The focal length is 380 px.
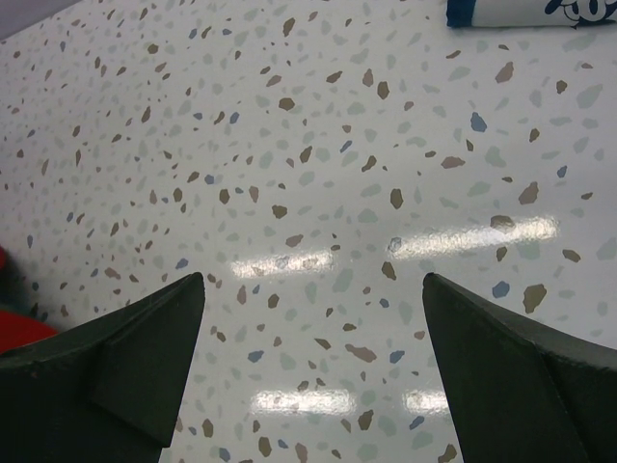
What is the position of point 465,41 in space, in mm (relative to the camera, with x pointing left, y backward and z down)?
(-148, -372, -194)

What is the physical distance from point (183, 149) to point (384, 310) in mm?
322

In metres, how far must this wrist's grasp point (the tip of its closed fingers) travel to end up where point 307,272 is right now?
0.247

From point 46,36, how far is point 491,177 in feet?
2.464

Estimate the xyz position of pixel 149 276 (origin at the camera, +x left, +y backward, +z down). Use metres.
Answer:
(0.208, -0.472, 0.049)

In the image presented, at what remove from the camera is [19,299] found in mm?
558

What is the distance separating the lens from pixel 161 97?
1.693ft

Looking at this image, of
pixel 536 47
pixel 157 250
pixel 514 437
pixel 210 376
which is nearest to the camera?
pixel 514 437

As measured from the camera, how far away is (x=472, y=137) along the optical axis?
0.355 m

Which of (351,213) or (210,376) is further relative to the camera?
(210,376)

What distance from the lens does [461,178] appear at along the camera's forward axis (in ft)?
1.157

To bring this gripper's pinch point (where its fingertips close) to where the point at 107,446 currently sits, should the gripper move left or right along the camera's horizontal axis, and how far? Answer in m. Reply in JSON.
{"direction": "left", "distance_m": 0.044}

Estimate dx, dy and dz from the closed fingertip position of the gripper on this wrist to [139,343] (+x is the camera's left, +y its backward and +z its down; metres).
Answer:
(0.043, 0.055, 0.009)

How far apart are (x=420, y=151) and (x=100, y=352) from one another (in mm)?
345

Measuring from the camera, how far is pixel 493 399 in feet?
0.299

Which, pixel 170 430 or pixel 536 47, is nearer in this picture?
pixel 170 430

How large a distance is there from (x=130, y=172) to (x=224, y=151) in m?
0.152

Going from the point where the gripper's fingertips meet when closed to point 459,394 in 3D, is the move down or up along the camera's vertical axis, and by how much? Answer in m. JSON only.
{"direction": "down", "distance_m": 0.029}

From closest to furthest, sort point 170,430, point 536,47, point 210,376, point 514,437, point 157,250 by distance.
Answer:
1. point 514,437
2. point 170,430
3. point 536,47
4. point 210,376
5. point 157,250

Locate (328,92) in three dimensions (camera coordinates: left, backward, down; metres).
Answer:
(-0.013, -0.421, -0.162)

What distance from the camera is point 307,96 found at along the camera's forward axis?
0.431 meters

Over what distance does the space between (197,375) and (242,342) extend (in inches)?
2.73

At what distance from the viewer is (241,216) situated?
0.436 metres

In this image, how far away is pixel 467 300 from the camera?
0.110 m

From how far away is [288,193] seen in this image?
41.9 centimetres

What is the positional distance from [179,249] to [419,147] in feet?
0.987

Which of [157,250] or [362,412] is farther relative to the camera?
[157,250]
